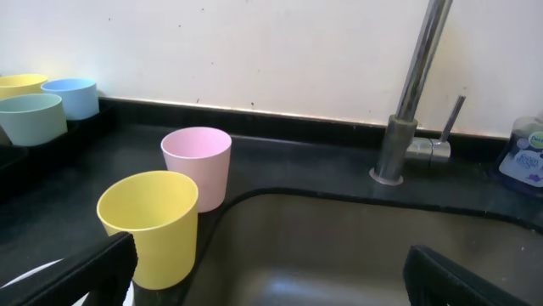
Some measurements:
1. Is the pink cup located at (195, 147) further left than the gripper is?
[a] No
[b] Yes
b
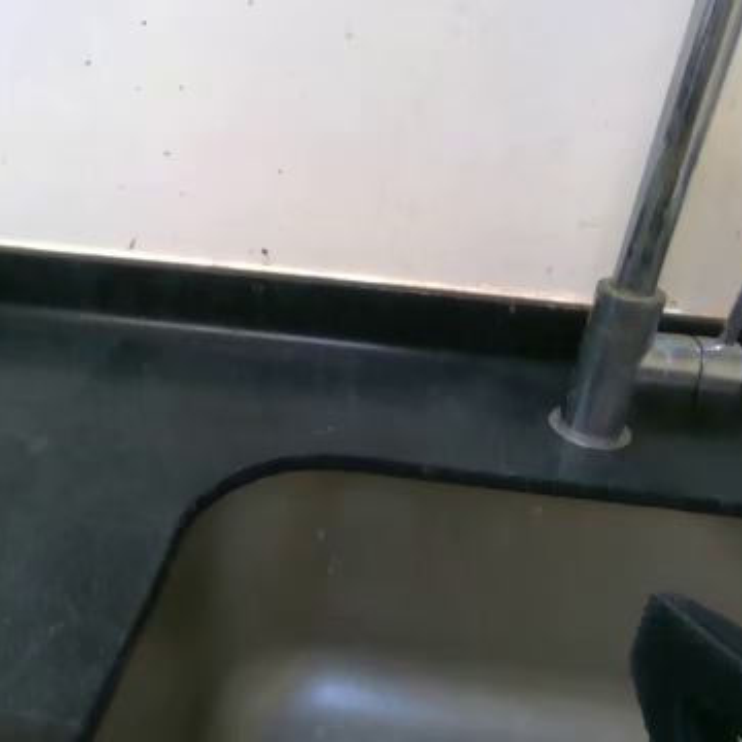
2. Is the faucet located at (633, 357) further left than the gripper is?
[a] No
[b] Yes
a
